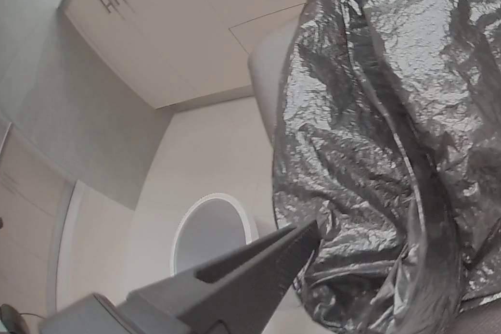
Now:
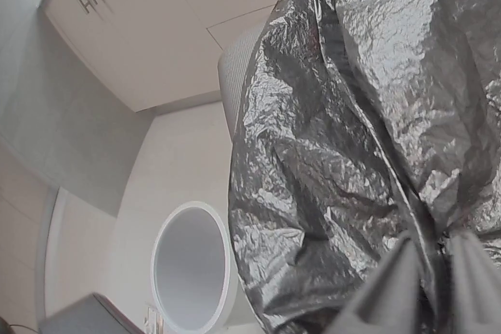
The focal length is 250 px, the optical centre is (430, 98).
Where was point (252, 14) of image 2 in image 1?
[274, 15]
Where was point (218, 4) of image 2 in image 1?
[241, 5]
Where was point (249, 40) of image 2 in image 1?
[280, 41]
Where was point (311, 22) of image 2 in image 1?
[339, 24]
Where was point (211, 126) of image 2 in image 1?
[231, 122]
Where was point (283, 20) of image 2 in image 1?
[314, 24]
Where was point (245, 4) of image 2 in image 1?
[267, 5]
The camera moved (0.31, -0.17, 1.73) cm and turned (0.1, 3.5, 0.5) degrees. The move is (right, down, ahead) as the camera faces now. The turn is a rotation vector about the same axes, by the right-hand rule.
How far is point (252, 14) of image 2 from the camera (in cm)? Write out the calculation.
Match in image 1: (274, 15)
Lens distortion: too large to triangulate
Depth ≈ 50.3 cm
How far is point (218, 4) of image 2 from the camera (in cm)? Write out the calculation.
Match in image 1: (241, 5)
Lens distortion: too large to triangulate
Depth ≈ 46.0 cm
